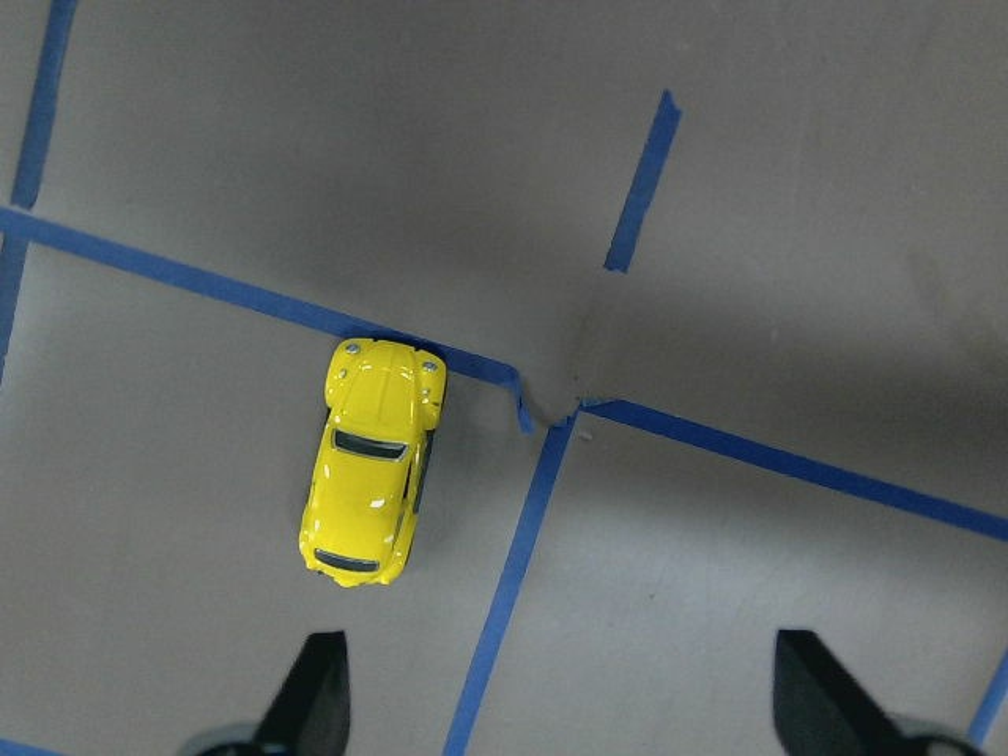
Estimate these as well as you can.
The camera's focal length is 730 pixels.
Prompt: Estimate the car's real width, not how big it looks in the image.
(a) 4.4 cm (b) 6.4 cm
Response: (a) 4.4 cm

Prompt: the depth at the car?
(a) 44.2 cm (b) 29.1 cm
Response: (b) 29.1 cm

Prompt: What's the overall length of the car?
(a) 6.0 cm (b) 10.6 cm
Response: (b) 10.6 cm

